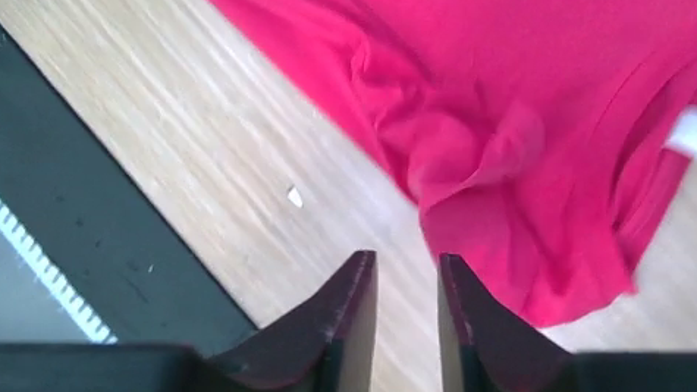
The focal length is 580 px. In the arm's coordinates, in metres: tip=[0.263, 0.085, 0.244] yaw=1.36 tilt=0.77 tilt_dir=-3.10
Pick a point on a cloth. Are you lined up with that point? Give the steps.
Cloth: pixel (505, 15)
Spot straight below the gripper: (492, 180)
Gap right in the image: about 0.004 m
Gap up in the image: about 0.103 m
Image right, in the arm's axes = (cos(yaw), sin(yaw)) = (cos(1.36), sin(1.36)) = (0.209, 0.978)
Image up, in the arm's axes = (-sin(yaw), cos(yaw)) = (-0.978, 0.209)
Move = gap right * image right + gap up * image up = 0.004 * (0.209, 0.978) + 0.103 * (-0.978, 0.209) = (-0.100, 0.025) m
Goal = tip + move = (0.263, 0.085) + (-0.100, 0.025) = (0.163, 0.110) m
Length of the move = sqrt((-0.100)^2 + 0.025^2) = 0.103 m
Lined up (within 0.02 m)? 0.103 >= 0.02, so no
